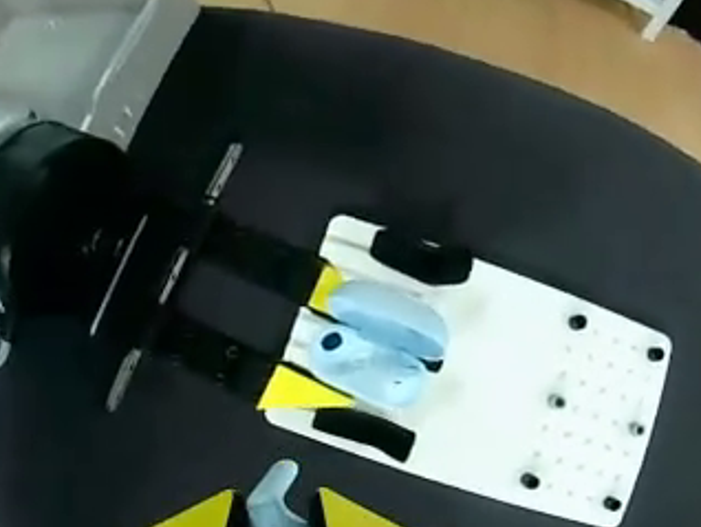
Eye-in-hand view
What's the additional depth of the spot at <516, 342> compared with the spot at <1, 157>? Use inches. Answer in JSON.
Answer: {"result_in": 7.7}
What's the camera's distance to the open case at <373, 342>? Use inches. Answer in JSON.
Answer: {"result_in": 6.8}
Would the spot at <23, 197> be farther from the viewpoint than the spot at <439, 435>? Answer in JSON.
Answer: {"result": false}
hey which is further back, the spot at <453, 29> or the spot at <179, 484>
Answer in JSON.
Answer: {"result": "spot at <453, 29>"}
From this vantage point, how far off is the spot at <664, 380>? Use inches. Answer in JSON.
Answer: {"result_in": 12.4}
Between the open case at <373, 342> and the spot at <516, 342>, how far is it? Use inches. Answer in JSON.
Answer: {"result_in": 7.3}
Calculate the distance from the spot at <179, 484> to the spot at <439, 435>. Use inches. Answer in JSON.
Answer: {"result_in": 7.7}
